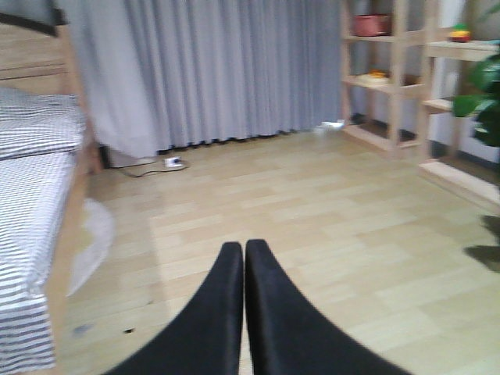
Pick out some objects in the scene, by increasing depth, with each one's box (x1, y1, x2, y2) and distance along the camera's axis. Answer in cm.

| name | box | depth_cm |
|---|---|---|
| striped pillow | [0, 114, 83, 160] | 158.1 |
| striped pillow | [0, 88, 85, 130] | 179.3 |
| wooden shelf | [427, 41, 498, 62] | 195.8 |
| wooden shelf | [419, 159, 500, 213] | 205.6 |
| colorful toy | [448, 23, 471, 43] | 209.6 |
| yellow object | [449, 30, 470, 38] | 212.0 |
| wooden shelf | [423, 98, 452, 114] | 228.7 |
| wooden shelf | [404, 30, 426, 46] | 246.3 |
| white power strip | [163, 156, 184, 168] | 258.6 |
| gray curtain | [59, 0, 339, 157] | 265.3 |
| red pot | [353, 14, 391, 37] | 273.2 |
| yellow object | [369, 70, 387, 78] | 287.5 |
| wooden shelf | [342, 76, 395, 94] | 302.7 |
| wooden shelf | [342, 125, 391, 152] | 310.0 |

